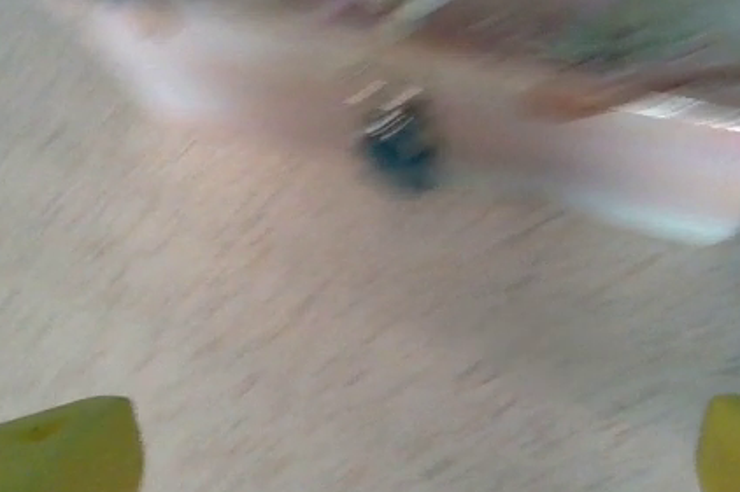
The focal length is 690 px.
Is the offset between the padlock and the gripper's pointing line at most 3 cm? True or false?
True
Hey, if I nudge the gripper 18 cm forward, are the fingertips going to end up past the padlock? True or false?
True
